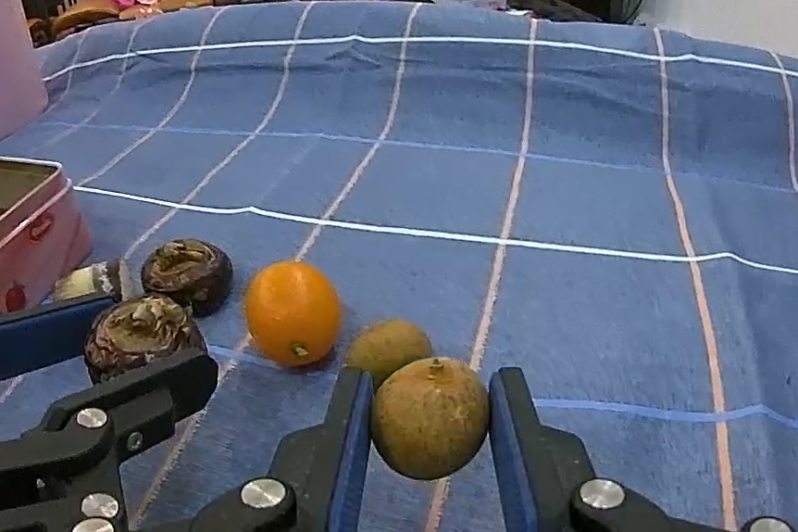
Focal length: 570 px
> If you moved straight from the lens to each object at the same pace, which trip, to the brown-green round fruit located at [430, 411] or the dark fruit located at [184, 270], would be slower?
the dark fruit
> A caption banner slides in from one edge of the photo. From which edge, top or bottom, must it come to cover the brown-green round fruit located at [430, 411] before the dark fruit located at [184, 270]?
bottom
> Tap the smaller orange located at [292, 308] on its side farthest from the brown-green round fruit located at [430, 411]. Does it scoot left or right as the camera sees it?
right
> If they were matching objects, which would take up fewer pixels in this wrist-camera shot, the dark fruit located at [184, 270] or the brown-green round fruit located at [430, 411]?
the dark fruit
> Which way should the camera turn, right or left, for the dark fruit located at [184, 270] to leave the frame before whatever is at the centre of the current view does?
right
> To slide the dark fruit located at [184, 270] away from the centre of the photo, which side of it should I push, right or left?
right
